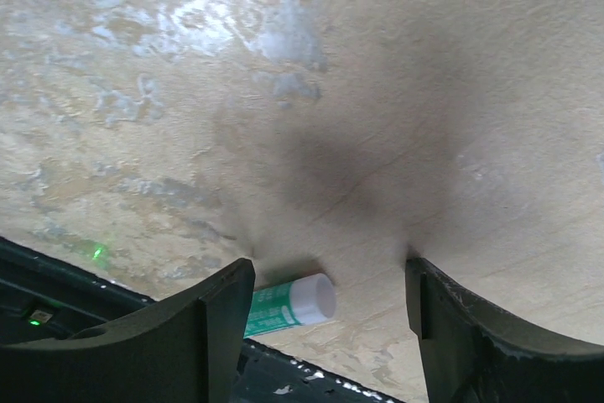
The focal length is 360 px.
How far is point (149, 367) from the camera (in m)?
0.07
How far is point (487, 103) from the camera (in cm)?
10.6
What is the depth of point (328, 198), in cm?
13.3
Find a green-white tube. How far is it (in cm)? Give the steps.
Location: (288, 304)
Edges: (283, 283), (291, 326)
Apparent span = √((291 − 283)² + (326 − 283)²) = 44 px
True span ≈ 1.8 cm
Distance = focal length × true span / apparent span = 360 × 1.8 / 44 = 14.7 cm
